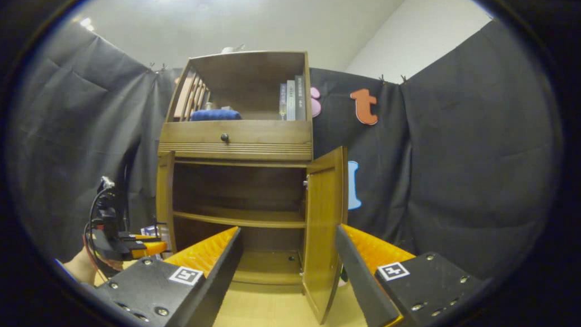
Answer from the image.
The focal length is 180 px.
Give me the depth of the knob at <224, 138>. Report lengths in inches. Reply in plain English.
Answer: Around 21 inches.
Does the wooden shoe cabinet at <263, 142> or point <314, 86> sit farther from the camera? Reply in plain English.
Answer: Point <314, 86> is farther.
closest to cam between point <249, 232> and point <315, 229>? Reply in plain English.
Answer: It's point <315, 229>.
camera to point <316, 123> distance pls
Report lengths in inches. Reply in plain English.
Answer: The depth is 40 inches.
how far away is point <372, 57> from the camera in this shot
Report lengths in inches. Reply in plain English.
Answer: Close to 66 inches.
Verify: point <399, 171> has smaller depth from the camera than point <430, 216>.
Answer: no
